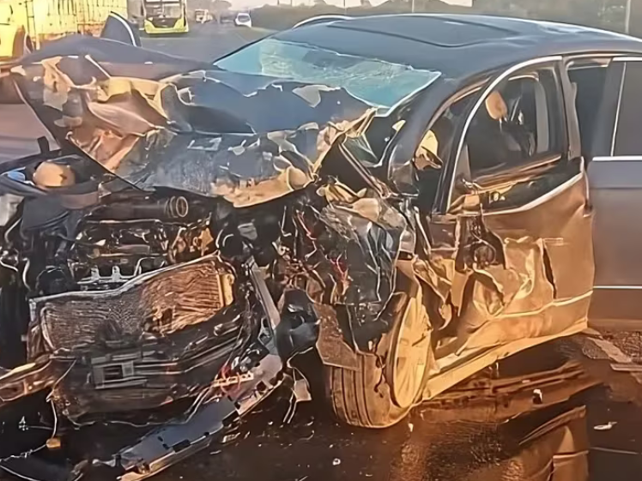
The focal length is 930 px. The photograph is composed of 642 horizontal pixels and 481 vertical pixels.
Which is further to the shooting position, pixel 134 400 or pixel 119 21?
pixel 119 21

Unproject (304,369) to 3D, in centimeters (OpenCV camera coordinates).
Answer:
(-7, 54, 390)

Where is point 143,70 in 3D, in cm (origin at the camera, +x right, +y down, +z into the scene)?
(-66, -63, 352)

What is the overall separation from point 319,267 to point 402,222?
347 mm

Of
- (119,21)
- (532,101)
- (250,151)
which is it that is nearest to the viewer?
(250,151)

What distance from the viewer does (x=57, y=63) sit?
330 cm

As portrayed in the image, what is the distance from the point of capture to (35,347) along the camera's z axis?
3.39 meters

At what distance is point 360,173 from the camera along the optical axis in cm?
338

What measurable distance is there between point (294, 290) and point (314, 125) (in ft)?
2.04

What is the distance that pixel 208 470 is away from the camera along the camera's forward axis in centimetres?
347

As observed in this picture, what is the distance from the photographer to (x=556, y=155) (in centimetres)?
383

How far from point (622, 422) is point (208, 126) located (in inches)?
83.2

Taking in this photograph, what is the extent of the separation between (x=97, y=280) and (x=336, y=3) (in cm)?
288

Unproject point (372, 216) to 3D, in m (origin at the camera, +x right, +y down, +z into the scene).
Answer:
(0.18, -0.09, 3.32)

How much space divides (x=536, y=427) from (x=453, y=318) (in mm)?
626

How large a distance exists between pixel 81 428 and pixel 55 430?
127 millimetres

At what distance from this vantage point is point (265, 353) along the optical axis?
3.50 m

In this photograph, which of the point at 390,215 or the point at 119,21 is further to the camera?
the point at 119,21

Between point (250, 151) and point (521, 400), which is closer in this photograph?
point (250, 151)

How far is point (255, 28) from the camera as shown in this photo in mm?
5368

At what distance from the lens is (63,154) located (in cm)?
380

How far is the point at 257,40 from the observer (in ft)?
16.4

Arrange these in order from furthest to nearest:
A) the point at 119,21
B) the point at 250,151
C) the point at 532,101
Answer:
1. the point at 119,21
2. the point at 532,101
3. the point at 250,151
